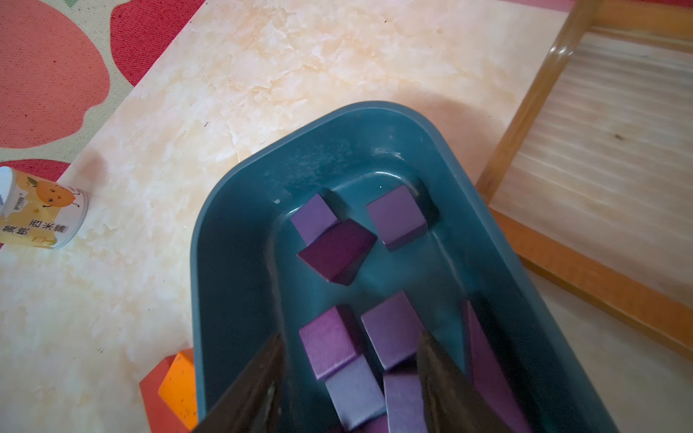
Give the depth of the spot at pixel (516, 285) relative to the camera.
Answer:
The depth is 10.0 centimeters.
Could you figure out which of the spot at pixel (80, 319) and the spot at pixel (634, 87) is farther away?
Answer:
Looks like the spot at pixel (80, 319).
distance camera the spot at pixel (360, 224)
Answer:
18.8 centimeters from the camera.
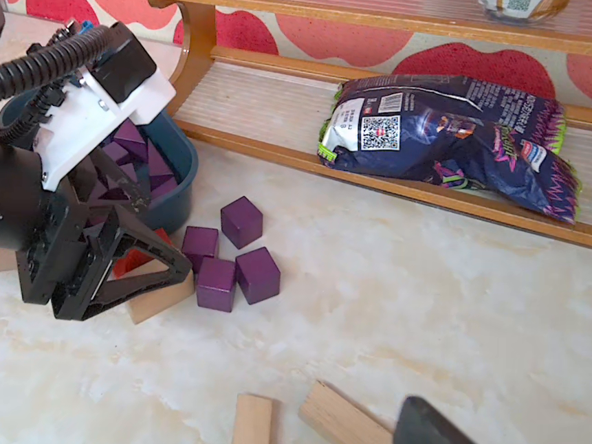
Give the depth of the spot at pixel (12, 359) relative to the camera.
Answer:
The depth is 34.7 centimeters.
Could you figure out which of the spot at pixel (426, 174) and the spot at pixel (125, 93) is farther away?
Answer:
Looks like the spot at pixel (426, 174).
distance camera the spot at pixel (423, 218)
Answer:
49.7 centimeters from the camera.
